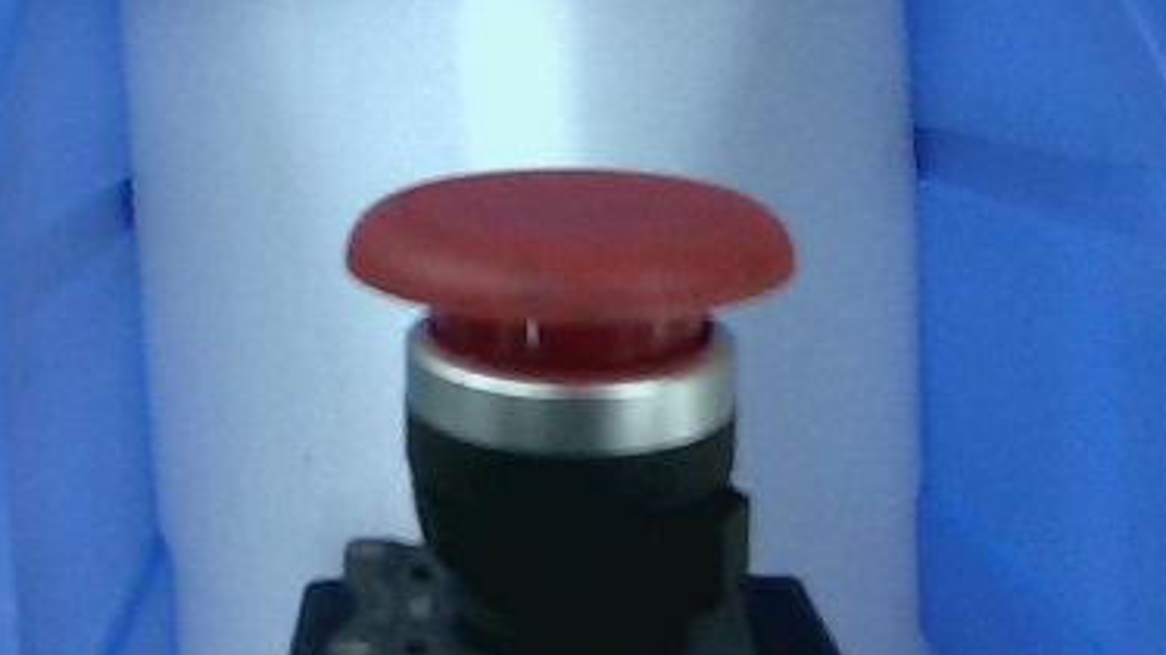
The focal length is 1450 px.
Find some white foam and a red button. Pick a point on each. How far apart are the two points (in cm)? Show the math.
White foam: pixel (319, 67), depth ~ 31.8 cm
Red button: pixel (547, 269), depth ~ 13.6 cm
Difference across the image ~ 4.7 cm
Depth difference = 31.8 - 13.6 = 18.2 cm
Total distance = sqrt(difference across the image**2 + depth difference**2) = sqrt(4.7**2 + 18.2**2) = 18.8 cm
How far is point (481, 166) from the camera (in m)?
0.321
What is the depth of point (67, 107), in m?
0.264
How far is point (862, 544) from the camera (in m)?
0.331
